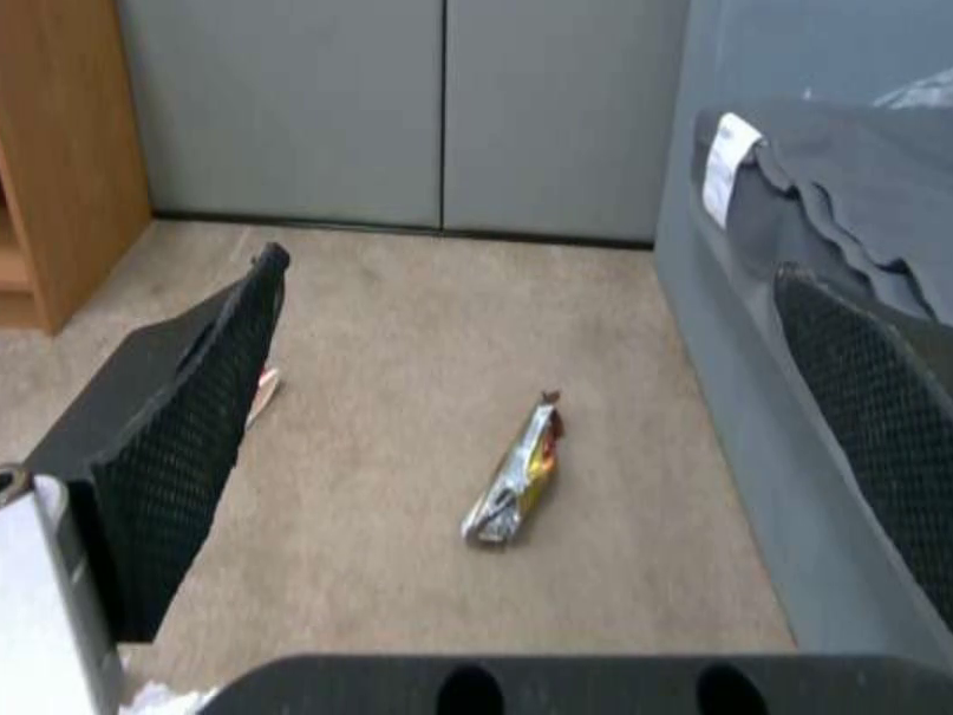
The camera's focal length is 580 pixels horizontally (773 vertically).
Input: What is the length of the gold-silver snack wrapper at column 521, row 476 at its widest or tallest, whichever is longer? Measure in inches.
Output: 7.1
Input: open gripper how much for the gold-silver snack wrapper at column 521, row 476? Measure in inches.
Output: 2.2
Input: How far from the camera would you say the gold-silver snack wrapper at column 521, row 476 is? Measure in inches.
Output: 24.8
